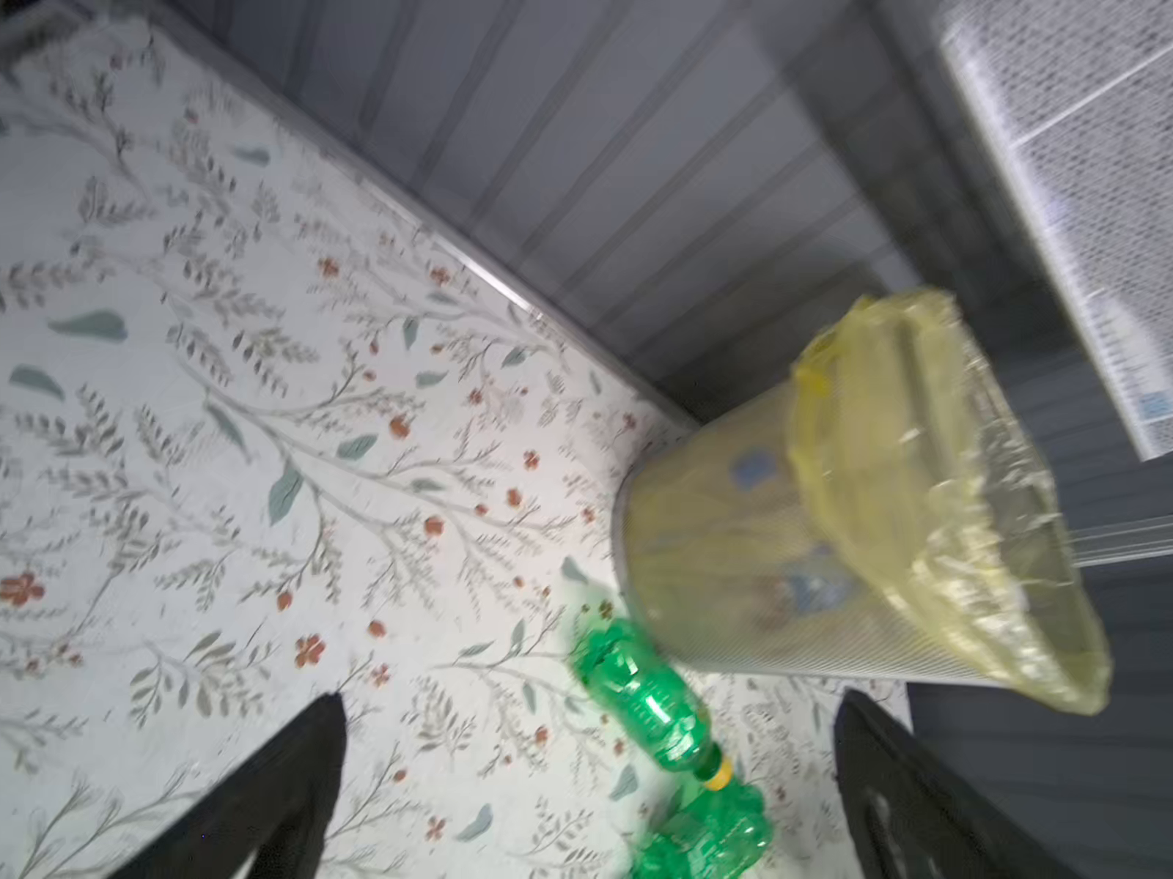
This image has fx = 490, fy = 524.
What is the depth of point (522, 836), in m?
0.34
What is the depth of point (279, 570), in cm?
29.6
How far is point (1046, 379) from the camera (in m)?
0.51
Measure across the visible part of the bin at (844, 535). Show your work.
Physical size ~ 32.9 cm
Edge pixels: (693, 666), (1046, 468)
Apparent size = sqrt((1046 - 693)**2 + (666 - 468)**2) = 405 px
